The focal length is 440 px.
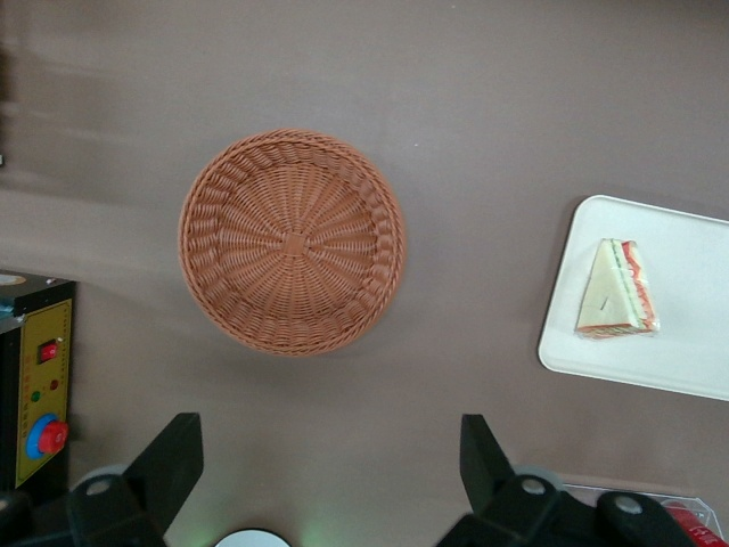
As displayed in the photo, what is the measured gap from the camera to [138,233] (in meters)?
0.613

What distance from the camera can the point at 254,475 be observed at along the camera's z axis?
683mm

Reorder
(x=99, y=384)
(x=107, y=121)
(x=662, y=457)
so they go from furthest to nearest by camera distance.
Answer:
1. (x=662, y=457)
2. (x=99, y=384)
3. (x=107, y=121)

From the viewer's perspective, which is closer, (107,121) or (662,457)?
(107,121)

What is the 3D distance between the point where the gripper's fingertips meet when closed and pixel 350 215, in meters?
0.463

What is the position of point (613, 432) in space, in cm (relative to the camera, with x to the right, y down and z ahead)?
(38.8, 24.2, 69.3)

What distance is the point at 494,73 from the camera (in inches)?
23.41

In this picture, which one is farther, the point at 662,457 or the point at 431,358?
the point at 662,457

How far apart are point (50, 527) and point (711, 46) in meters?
0.822

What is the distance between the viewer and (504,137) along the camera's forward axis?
0.609m

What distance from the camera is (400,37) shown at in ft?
1.910

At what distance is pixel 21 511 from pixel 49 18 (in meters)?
0.685

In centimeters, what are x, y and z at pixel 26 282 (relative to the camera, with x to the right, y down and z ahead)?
(-44.5, 0.3, 57.4)

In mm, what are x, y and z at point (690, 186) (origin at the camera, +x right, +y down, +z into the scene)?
(465, -134, 631)

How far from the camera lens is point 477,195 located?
622mm

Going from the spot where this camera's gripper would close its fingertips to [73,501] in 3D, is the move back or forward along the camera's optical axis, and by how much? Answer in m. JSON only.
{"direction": "back", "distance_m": 0.064}

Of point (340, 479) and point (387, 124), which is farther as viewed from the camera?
point (340, 479)

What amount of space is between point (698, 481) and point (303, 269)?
72.0 centimetres

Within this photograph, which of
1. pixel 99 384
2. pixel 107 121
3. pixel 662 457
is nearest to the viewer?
pixel 107 121

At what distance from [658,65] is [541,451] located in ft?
1.921

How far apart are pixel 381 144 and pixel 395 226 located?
124 millimetres

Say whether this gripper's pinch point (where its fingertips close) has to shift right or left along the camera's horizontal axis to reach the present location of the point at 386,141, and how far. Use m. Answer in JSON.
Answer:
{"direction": "right", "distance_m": 0.038}

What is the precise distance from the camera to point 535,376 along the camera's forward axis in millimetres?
672

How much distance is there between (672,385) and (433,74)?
0.593 m

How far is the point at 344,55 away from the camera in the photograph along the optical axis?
58.3cm

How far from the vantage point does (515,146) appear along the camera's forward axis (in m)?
0.612

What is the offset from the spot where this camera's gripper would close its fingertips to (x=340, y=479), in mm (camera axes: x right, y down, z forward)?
(-31, 260, 526)
